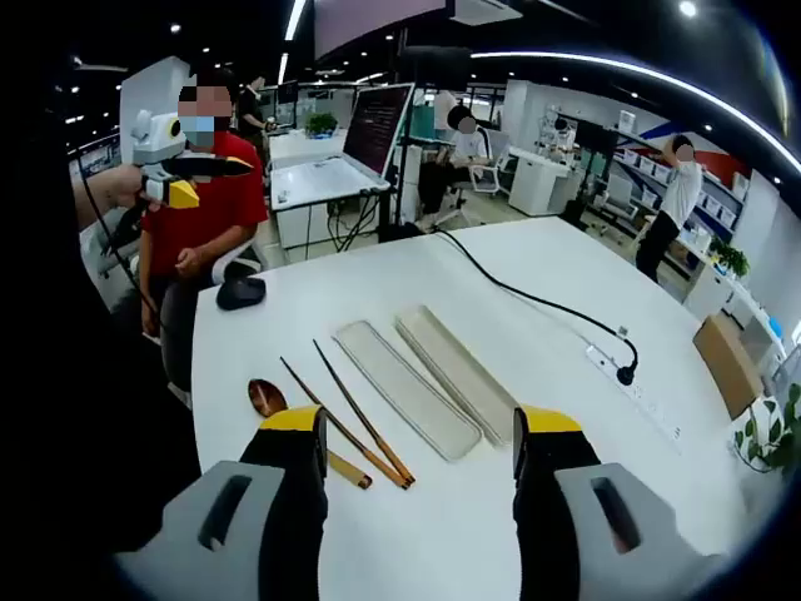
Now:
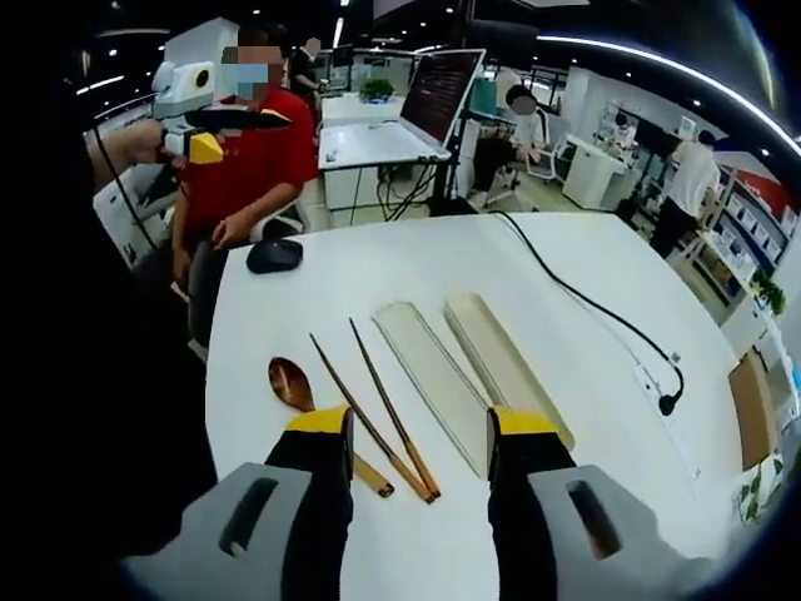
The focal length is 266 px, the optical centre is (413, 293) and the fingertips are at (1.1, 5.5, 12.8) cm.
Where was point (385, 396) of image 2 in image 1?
[352, 401]
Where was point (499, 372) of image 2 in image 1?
[452, 370]
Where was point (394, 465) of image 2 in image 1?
[368, 458]
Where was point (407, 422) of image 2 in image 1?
[374, 421]
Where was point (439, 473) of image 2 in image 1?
[410, 462]
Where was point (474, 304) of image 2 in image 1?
[422, 315]
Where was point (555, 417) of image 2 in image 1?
[511, 403]
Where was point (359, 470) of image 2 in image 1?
[336, 465]
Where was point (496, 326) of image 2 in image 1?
[443, 330]
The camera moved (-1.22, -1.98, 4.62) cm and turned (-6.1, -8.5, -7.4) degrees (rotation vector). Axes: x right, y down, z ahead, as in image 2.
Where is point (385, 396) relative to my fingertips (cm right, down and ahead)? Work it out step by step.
Same point in image 1: (352, 401)
Lens distortion: too large to triangulate
Depth by eye ≈ 26.4 cm
Right of the camera ≈ -3.0 cm
Down from the camera ≈ 10.9 cm
From the fingertips = (right, down, depth) − fingertips = (-3.0, 10.9, 26.4) − (1.1, 5.5, 12.8) = (-4.1, 5.4, 13.6) cm
Would closing now pinch that exact spot? no
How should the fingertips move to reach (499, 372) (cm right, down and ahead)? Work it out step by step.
Same point in image 1: (452, 370)
Lens distortion: too large to triangulate
Depth by eye ≈ 27.9 cm
Right of the camera ≈ 9.7 cm
Down from the camera ≈ 8.9 cm
From the fingertips = (right, down, depth) − fingertips = (9.7, 8.9, 27.9) − (1.1, 5.5, 12.8) = (8.6, 3.4, 15.1) cm
Would closing now pinch that exact spot? no
